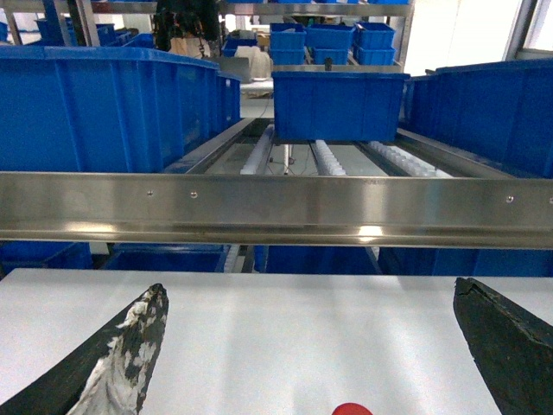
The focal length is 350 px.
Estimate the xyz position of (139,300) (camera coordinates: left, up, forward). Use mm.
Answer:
(37, -21, 88)

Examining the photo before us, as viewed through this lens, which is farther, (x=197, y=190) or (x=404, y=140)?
(x=404, y=140)

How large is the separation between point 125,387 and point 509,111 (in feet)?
2.216

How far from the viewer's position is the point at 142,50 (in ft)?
1.313

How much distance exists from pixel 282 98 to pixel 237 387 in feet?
2.274

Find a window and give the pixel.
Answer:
[462, 29]

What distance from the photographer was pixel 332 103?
87.3 centimetres

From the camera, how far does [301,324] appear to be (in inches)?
17.93

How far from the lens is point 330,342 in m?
0.431

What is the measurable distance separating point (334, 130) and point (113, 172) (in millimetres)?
593

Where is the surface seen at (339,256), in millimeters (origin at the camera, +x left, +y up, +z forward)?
(-178, -133, 1146)

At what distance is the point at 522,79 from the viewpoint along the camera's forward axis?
53.9 centimetres

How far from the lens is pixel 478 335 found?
9.3cm

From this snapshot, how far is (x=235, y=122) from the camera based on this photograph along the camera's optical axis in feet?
3.678

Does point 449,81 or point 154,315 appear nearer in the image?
point 154,315

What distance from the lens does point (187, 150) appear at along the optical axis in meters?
0.606

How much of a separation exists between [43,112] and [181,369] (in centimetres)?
34.9

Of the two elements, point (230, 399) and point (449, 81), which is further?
point (449, 81)
